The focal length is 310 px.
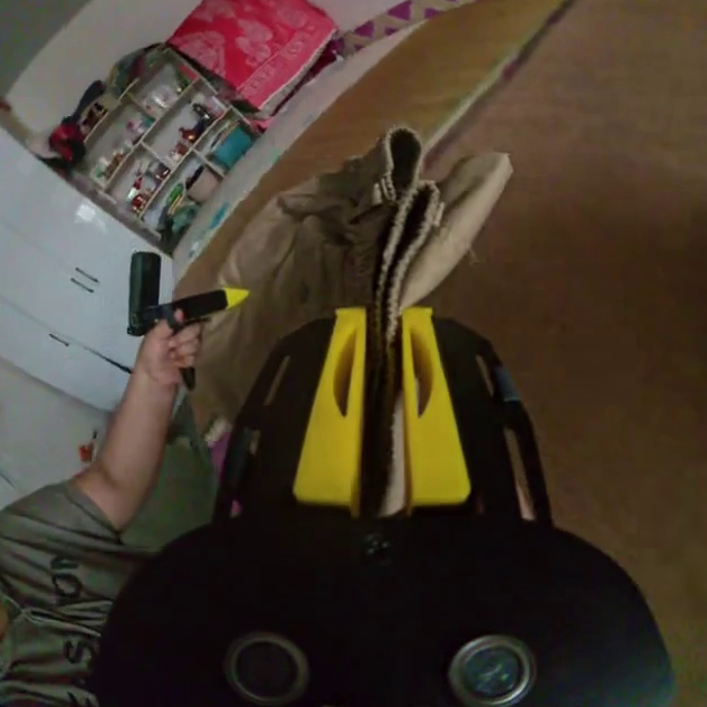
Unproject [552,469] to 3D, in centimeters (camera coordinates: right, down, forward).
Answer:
(14.3, 9.1, 20.0)

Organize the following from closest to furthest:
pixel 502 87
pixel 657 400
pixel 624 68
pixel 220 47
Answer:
pixel 657 400 < pixel 624 68 < pixel 502 87 < pixel 220 47

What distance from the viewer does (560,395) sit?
217mm

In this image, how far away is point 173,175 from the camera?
2002 millimetres

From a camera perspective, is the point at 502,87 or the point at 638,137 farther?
the point at 502,87

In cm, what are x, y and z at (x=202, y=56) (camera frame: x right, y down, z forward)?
(-111.5, -193.5, 142.0)

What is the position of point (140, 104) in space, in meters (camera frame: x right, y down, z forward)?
(-1.680, -1.747, 1.604)

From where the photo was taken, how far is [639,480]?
155 mm

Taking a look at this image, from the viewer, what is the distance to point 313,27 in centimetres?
145.2

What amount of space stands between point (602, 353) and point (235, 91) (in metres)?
2.49

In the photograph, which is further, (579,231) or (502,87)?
(502,87)

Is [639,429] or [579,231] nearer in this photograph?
[639,429]

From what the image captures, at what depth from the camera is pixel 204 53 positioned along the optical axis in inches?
55.55

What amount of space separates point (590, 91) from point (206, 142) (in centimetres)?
256.0

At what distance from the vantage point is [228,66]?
150.1 cm

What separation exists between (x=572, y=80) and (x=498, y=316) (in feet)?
1.47

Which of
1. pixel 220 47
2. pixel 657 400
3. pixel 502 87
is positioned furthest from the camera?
pixel 220 47

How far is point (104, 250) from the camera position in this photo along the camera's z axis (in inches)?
63.11

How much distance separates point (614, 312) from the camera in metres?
0.20

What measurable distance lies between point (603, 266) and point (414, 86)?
745 millimetres

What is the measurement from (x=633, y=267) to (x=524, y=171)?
0.643 feet

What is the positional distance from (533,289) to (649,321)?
0.364ft

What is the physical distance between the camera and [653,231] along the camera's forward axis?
7.54 inches
